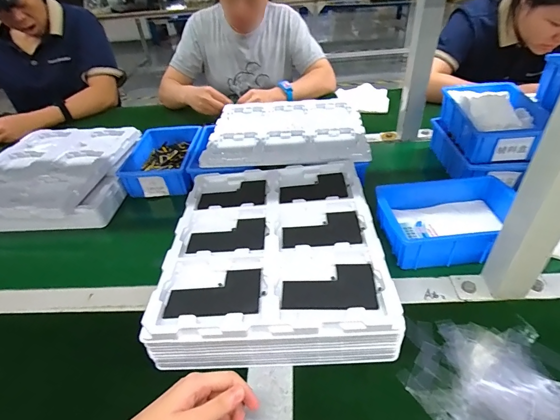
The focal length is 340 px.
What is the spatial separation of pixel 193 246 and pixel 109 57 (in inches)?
44.89

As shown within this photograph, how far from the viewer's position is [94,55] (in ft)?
3.964

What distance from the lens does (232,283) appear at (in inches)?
16.03

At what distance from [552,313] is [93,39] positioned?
1.463 meters

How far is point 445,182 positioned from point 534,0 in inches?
24.68

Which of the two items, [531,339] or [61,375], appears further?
[61,375]

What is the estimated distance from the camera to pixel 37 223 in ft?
2.151

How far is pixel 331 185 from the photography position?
545 millimetres

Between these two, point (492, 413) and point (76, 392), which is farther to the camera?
point (76, 392)

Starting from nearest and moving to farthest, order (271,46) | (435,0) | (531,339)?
(531,339)
(435,0)
(271,46)

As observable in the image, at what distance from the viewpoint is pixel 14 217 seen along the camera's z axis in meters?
0.637

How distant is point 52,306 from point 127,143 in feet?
1.333

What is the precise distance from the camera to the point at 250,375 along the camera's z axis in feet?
1.238

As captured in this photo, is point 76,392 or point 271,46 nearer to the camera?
point 76,392

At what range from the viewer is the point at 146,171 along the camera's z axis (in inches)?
28.00

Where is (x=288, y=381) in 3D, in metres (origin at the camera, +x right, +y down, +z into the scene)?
(0.010, 0.189, 0.369)

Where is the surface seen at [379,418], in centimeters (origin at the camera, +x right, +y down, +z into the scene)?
(9.9, 20.7, 33.4)

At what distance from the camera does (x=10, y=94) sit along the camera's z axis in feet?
3.967

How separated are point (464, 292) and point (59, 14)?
142.4 centimetres

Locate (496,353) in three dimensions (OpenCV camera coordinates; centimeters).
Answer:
(24.0, 15.9, 37.2)

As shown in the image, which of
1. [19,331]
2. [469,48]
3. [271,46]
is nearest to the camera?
[19,331]

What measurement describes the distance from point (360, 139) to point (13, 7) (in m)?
1.061

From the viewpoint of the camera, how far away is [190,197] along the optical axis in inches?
21.70
